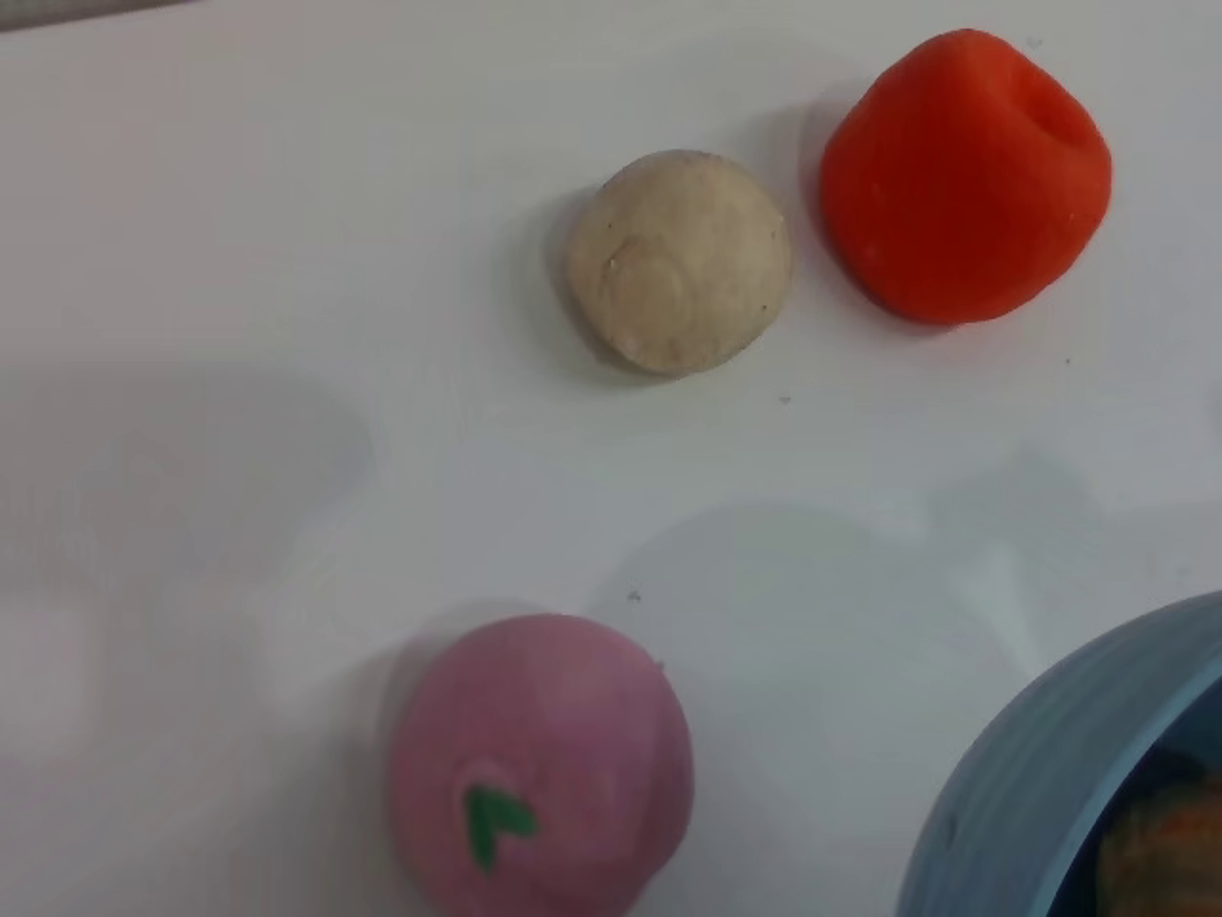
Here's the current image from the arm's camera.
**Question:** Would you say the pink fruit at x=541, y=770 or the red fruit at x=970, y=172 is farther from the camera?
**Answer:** The red fruit.

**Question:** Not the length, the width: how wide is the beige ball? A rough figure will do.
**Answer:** 6 cm.

